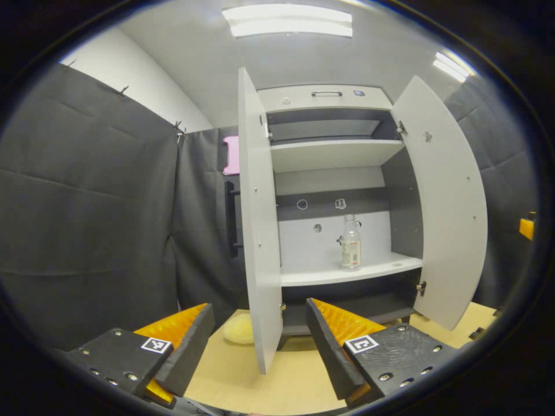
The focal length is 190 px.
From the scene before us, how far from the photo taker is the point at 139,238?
73.6cm

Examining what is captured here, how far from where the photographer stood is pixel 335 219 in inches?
31.45

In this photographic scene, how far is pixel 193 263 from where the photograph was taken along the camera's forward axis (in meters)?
0.975

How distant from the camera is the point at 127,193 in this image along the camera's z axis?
0.712m

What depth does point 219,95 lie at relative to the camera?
218.2 cm

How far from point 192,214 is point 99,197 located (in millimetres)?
576

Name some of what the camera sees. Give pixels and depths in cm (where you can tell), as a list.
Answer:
- clear bottle (350, 242)
- pale yellow round coaster (238, 328): 57.1 cm

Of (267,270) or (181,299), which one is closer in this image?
(267,270)

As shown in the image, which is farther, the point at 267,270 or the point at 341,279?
the point at 341,279

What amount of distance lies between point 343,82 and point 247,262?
0.813m

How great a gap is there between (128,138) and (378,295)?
158.6cm

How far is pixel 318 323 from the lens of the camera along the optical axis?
0.110 meters

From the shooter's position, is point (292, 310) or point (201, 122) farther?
point (201, 122)

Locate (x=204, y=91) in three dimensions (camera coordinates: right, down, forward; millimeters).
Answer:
(-994, -1941, 2033)

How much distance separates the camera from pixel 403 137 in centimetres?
50.5

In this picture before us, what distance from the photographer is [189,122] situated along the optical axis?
2066 mm

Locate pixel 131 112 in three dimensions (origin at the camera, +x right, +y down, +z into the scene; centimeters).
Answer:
(-86.9, -68.4, 71.7)

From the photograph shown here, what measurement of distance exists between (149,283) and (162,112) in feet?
6.150
